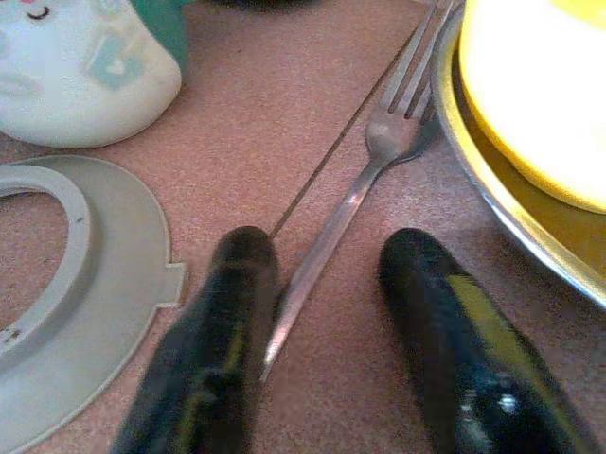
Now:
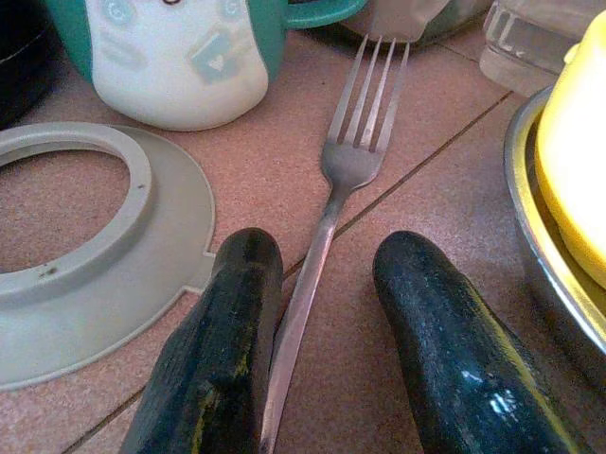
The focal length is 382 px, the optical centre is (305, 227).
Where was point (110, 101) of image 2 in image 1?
[18, 136]
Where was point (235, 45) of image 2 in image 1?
[129, 43]
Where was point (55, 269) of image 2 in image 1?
[18, 330]
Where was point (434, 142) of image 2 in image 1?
[366, 84]
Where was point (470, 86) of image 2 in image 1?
[389, 13]
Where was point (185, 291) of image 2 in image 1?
[158, 309]
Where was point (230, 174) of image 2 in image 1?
[171, 176]
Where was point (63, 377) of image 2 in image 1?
[66, 427]
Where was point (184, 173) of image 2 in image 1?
[122, 189]
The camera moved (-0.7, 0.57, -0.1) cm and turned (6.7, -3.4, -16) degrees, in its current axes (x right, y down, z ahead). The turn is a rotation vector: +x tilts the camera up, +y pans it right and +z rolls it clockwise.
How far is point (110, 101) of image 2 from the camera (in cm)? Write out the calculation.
In image 1: (18, 136)
Lens distortion: small
Corrected for the turn = (18, 136) rotated by (-6.7, 3.4, 16) degrees = (87, 117)
Parallax in x = 87 - 110 = -23 px
Pixels from centre = 87 - 305 = -218 px
Depth = (focal length * move right - pixels from centre * move ahead) / parallax = (382 * (-0.7) - (-218) * (-0.1)) / (-23) = (-267.4 - 21.8) / (-23) = -289.2 / (-23) = 12.6 cm
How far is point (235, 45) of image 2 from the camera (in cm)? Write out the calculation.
In image 1: (129, 43)
Lens distortion: small
Corrected for the turn = (129, 43) rotated by (-6.7, 3.4, 16) degrees = (211, 63)
Parallax in x = 211 - 235 = -24 px
Pixels from centre = 211 - 305 = -94 px
Depth = (focal length * move right - pixels from centre * move ahead) / parallax = (382 * (-0.7) - (-94) * (-0.1)) / (-24) = (-267.4 - 9.4) / (-24) = -276.8 / (-24) = 11.5 cm
